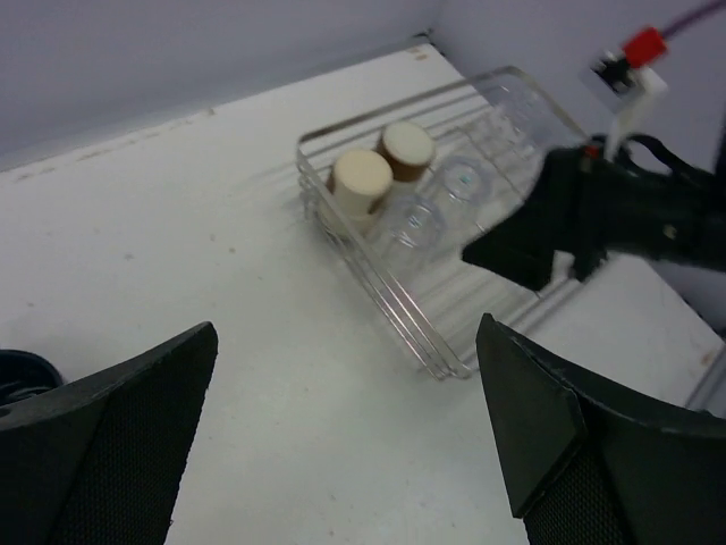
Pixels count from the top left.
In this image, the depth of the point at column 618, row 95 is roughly 28.3 centimetres.
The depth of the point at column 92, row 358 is 41.7 centimetres.
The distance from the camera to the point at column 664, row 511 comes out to 6.1 centimetres.
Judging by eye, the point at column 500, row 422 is 12.2 centimetres from the camera.
